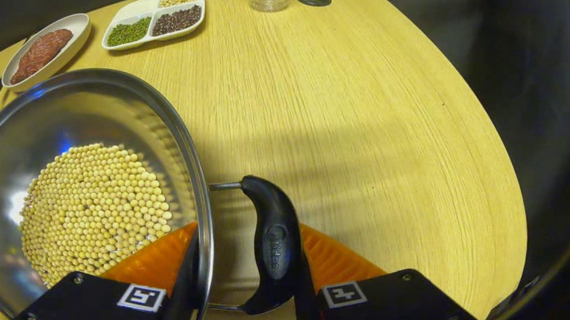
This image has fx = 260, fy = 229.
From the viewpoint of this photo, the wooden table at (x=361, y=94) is 22.2 centimetres away.
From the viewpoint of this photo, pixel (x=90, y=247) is 14.1 centimetres away.
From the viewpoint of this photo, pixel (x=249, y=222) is 17.1 centimetres away.
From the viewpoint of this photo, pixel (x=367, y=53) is 25.0 centimetres away.
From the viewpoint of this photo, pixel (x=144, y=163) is 17.6 centimetres away.
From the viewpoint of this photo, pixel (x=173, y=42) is 25.6 centimetres away.
